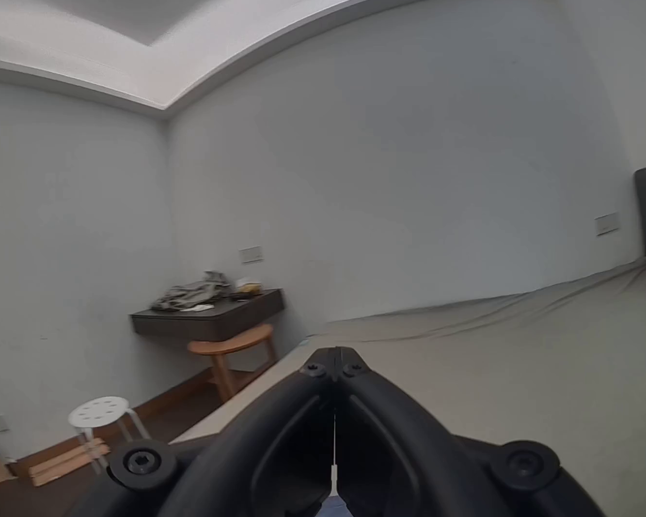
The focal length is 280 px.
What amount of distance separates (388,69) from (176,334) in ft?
6.46

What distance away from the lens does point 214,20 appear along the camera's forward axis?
1.43 meters

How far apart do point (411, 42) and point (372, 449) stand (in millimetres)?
1824

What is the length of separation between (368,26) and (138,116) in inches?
77.48

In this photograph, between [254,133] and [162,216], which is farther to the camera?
[162,216]

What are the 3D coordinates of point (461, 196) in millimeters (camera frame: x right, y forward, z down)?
(713, 1278, -307)

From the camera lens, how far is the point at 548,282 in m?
1.13

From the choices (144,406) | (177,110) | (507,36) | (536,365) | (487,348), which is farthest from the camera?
(177,110)

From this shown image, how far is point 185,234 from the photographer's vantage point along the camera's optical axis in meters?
2.07

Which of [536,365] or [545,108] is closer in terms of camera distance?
[536,365]

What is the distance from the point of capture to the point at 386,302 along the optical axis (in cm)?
151.3

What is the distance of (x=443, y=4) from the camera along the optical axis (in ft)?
3.56

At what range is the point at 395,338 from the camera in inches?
45.82

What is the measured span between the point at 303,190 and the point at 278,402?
5.293 feet

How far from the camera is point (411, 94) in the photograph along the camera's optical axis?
1289mm

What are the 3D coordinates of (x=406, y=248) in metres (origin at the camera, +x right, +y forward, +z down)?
(0.446, 1.431, -0.050)

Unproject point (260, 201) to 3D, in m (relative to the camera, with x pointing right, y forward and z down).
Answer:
(-0.409, 1.749, -0.370)

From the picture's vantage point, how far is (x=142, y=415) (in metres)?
1.50

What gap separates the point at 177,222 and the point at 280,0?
1.93 m

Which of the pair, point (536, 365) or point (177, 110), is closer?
point (536, 365)

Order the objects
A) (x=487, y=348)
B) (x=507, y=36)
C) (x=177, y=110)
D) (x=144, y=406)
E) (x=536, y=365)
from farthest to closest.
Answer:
1. (x=177, y=110)
2. (x=144, y=406)
3. (x=507, y=36)
4. (x=487, y=348)
5. (x=536, y=365)

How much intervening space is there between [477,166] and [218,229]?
5.688 feet

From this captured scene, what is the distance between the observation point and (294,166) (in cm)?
162.5
